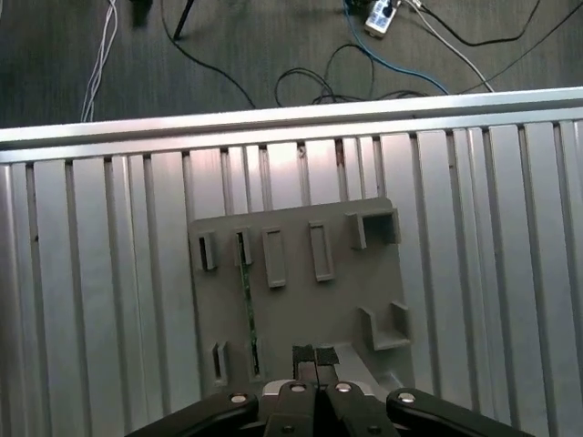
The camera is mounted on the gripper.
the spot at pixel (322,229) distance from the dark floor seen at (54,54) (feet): 4.3
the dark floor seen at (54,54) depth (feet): 3.9
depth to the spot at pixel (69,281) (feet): 1.2
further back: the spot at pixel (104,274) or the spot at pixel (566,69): spot at pixel (566,69)
